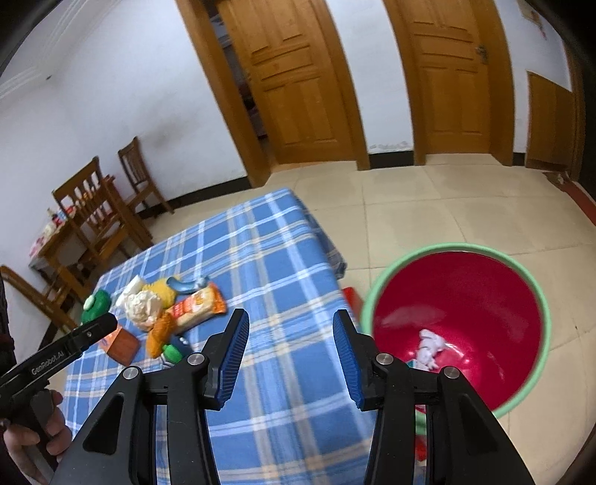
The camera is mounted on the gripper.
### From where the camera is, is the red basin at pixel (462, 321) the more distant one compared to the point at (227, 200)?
no

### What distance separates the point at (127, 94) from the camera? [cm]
I'd say 128.9 cm.

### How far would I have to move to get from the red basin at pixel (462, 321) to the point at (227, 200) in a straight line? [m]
1.893 m or so.

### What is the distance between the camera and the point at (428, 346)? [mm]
It's roughly 363 mm from the lens.

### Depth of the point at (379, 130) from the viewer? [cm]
Depth: 135.9 cm.

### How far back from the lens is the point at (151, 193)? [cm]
Estimated at 206.6 cm.

